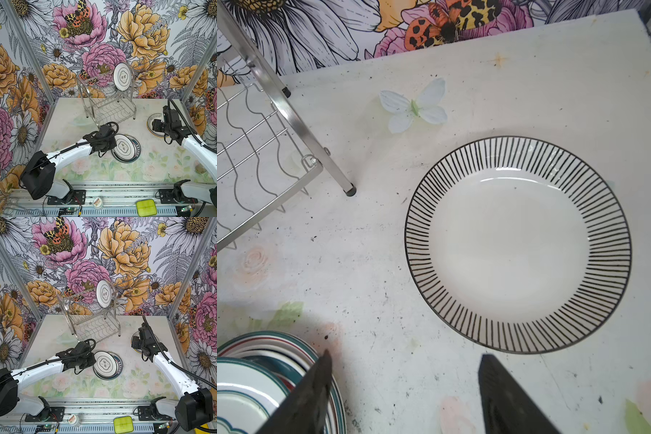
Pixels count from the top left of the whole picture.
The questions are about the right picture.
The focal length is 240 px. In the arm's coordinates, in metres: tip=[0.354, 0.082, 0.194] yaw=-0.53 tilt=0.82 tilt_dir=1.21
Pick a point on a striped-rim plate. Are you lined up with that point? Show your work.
Striped-rim plate: pixel (517, 244)
Where the gripper would land, going straight down: (432, 337)
Error right in the image ≈ 0.096 m
Error up in the image ≈ 0.087 m
Image right, in the arm's axes = (cos(yaw), sin(yaw)) = (cos(-0.53), sin(-0.53)) = (0.863, -0.506)
Image up, in the arm's axes = (-sin(yaw), cos(yaw)) = (0.506, 0.863)
Move = error right × image right + error up × image up = 0.096 × (0.863, -0.506) + 0.087 × (0.506, 0.863) = (0.127, 0.027) m
New position = tip + move = (0.354, 0.082) + (0.127, 0.027) = (0.481, 0.109) m
Length of the move = √(0.127² + 0.027²) = 0.130 m
Lined up (within 0.02 m)? 0.130 ≥ 0.02, so no
